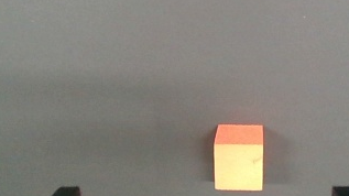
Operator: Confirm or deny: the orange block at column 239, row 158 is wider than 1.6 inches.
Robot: Yes
